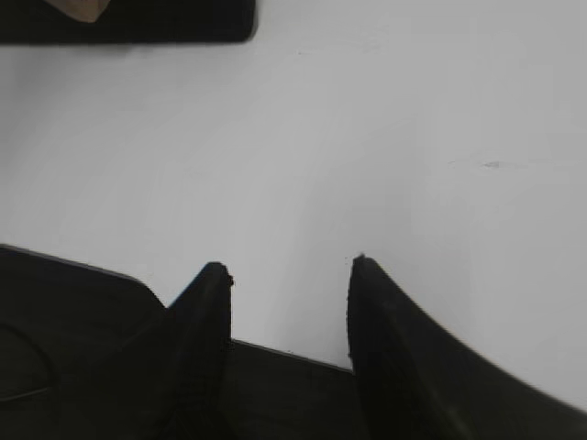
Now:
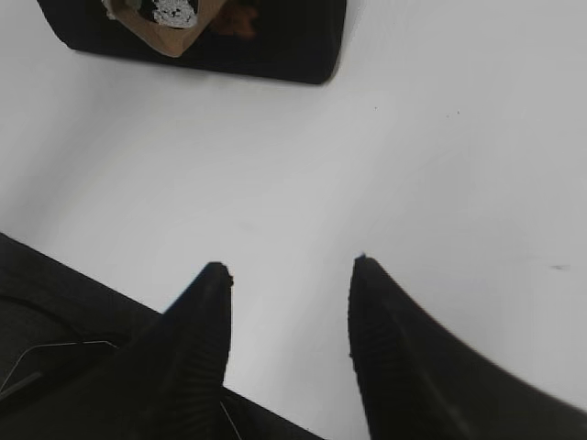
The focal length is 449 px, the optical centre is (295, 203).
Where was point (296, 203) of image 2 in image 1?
[236, 151]
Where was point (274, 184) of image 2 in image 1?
[211, 137]
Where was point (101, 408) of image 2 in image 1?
on the gripper
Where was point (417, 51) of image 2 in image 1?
[331, 5]
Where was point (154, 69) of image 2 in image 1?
[71, 47]
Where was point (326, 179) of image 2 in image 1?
[262, 125]
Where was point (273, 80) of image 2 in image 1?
[196, 43]
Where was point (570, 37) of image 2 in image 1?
out of view
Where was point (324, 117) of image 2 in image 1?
[252, 71]
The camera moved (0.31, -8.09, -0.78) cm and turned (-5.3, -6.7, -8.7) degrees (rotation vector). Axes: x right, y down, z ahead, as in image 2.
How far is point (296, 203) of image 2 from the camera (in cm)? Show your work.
In image 1: (236, 151)
Lens distortion: small
Corrected for the turn = (236, 151) rotated by (5.3, 6.7, 8.7) degrees = (300, 105)
Parallax in y = 105 - 203 = -98 px
Pixels from centre = 105 - 203 = -98 px
Depth = (focal length * move down - pixels from centre * move ahead) / parallax = (449 * (-8.09) - (-98) * (-0.78)) / (-98) = (-3632.41 - 76.44) / (-98) = -3708.85 / (-98) = 37.8 cm
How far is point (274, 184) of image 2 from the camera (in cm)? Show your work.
In image 1: (211, 137)
Lens distortion: small
Corrected for the turn = (211, 137) rotated by (5.3, 6.7, 8.7) degrees = (277, 87)
Parallax in y = 87 - 184 = -97 px
Pixels from centre = 87 - 203 = -116 px
Depth = (focal length * move down - pixels from centre * move ahead) / parallax = (449 * (-8.09) - (-116) * (-0.78)) / (-97) = (-3632.41 - 90.48) / (-97) = -3722.89 / (-97) = 38.4 cm
